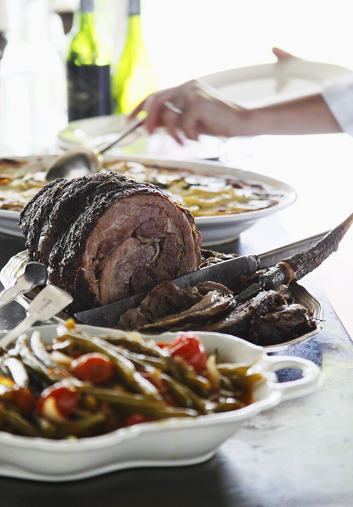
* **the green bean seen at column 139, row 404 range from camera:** 68.5 centimeters.
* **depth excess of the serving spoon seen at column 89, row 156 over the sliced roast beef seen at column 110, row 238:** 51.1 centimeters.
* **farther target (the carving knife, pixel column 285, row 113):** Pixel column 285, row 113.
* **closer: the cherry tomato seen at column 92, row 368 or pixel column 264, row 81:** The cherry tomato seen at column 92, row 368.
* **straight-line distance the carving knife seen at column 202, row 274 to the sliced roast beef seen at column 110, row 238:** 10.6 centimeters.
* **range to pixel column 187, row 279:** 94.6 centimeters.
